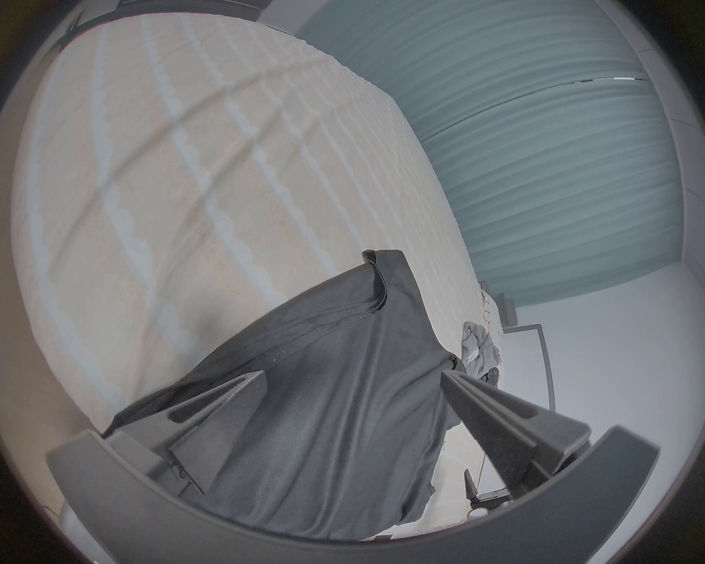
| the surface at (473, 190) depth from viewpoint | 1.202 meters |
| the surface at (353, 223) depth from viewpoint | 0.265 meters |
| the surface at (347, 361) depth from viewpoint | 0.199 meters |
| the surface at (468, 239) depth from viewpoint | 1.425 meters |
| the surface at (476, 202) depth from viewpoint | 1.234 meters |
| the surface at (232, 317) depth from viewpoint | 0.129 meters |
